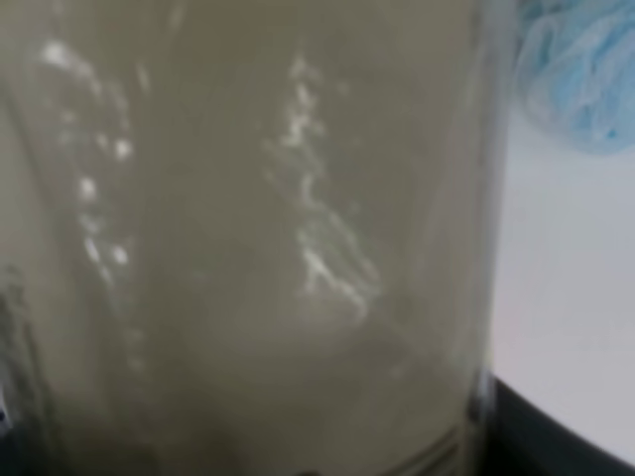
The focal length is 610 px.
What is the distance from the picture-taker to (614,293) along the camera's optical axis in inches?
15.07

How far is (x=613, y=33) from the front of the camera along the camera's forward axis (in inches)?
11.59

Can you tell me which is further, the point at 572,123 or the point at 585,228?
the point at 585,228

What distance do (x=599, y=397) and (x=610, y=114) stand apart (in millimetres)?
172

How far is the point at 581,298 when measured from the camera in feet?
1.250

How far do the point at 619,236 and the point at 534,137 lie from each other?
8.2 cm

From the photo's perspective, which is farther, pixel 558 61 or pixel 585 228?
pixel 585 228

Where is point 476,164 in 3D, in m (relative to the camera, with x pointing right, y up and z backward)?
(0.088, 0.050, -0.350)

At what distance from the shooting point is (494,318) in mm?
374

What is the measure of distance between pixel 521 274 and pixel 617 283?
0.201 feet

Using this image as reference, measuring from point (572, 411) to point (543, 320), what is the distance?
58 millimetres

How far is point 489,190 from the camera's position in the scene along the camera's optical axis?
0.366 meters

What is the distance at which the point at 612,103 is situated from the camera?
12.35 inches

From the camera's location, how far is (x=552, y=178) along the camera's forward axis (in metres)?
0.384

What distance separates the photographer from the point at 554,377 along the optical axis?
0.377m

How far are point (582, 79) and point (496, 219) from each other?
9.5 cm

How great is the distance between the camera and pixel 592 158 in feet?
1.269

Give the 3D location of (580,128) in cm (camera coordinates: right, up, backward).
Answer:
(14.1, 6.7, -33.5)

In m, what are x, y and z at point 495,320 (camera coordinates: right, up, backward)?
(0.106, -0.043, -0.375)

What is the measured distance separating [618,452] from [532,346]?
0.275 ft

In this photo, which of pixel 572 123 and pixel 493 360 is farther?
pixel 493 360
